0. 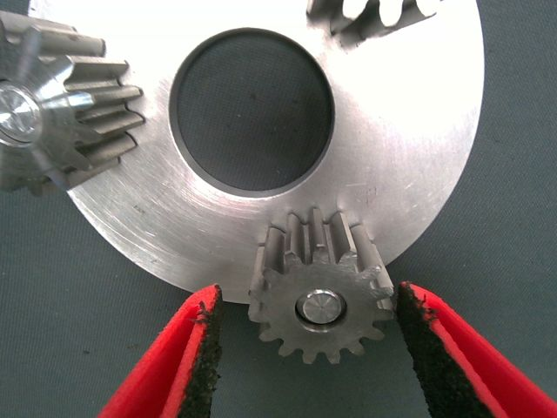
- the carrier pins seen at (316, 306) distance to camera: 91 mm.
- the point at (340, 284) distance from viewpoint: 88 mm.
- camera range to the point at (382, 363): 147 mm.
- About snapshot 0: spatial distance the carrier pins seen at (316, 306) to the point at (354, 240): 24 mm.
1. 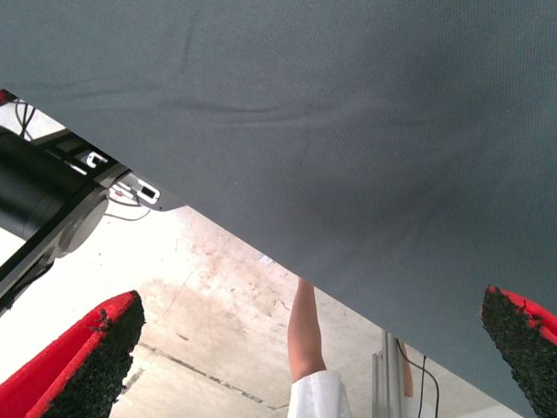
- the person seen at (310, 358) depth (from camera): 1000 mm.
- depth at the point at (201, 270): 1669 mm.
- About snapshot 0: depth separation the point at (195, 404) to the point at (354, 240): 38 mm.
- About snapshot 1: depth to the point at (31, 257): 415 mm.
